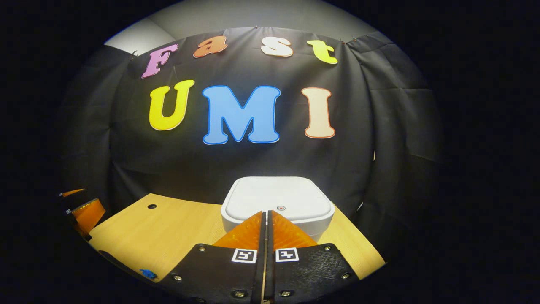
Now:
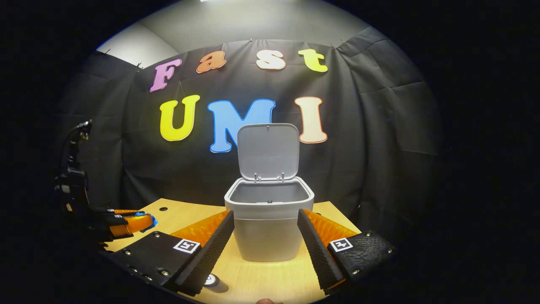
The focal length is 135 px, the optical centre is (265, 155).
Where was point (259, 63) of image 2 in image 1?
[264, 49]
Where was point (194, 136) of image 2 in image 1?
[186, 125]
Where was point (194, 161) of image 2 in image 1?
[185, 154]
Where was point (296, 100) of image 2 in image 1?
[303, 90]
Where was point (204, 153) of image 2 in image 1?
[197, 144]
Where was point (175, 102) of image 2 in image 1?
[167, 88]
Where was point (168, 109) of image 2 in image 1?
[159, 95]
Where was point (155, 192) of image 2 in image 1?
[144, 186]
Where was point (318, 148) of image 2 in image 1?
[324, 144]
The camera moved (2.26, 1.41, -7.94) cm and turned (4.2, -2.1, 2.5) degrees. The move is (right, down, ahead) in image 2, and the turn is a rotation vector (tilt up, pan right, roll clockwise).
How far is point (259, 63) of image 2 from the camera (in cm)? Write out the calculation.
In image 1: (264, 49)
Lens distortion: too large to triangulate
Estimated depth ~ 63.6 cm
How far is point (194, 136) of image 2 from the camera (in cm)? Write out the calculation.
In image 1: (186, 125)
Lens distortion: too large to triangulate
Estimated depth ~ 64.1 cm
